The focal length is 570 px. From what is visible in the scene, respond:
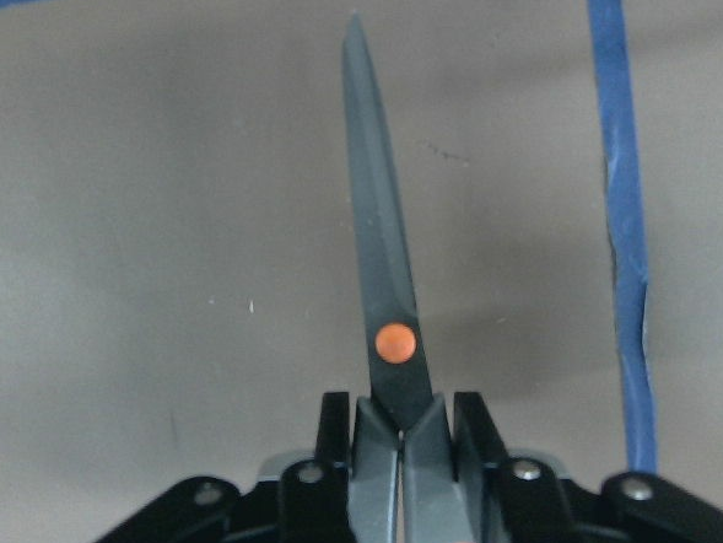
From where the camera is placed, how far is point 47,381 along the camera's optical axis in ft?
0.639

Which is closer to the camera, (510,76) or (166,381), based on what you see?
(510,76)

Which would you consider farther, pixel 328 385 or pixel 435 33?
pixel 328 385

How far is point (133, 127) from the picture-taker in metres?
0.178

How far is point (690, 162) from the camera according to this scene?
0.580ft

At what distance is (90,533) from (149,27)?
17.6cm

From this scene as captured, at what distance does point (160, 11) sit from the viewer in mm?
172

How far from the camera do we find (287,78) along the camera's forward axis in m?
0.175

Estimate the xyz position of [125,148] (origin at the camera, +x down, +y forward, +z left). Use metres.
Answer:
(-0.039, 0.180, 0.075)

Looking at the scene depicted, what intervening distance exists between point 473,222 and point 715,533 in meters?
0.108

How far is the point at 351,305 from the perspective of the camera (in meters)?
0.188

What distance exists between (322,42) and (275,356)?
102 mm

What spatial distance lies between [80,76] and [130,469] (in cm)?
13.3

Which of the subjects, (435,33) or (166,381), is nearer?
(435,33)

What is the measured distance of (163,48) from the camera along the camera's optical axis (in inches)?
6.84

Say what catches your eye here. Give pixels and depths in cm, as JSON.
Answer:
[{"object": "scissors", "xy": [386, 279], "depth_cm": 14.4}]

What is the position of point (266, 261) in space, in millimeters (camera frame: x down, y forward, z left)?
(-3, 186, 31)

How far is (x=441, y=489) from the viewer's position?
143 mm
